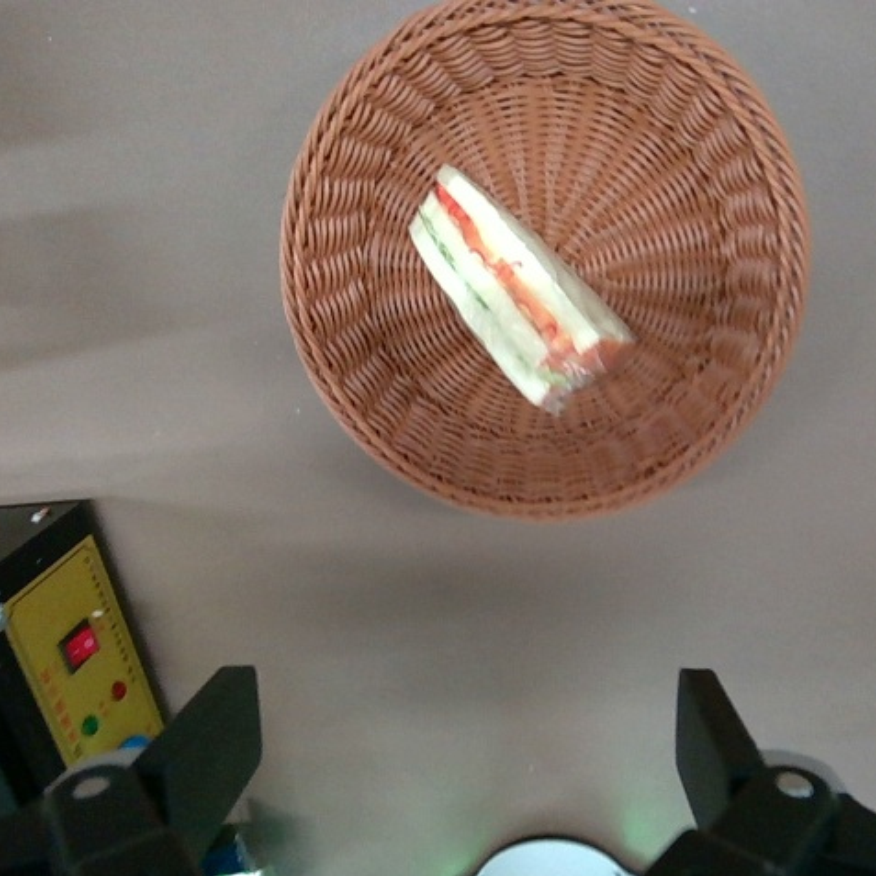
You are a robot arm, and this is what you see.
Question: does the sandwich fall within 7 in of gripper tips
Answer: no

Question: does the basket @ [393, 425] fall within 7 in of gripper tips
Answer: no

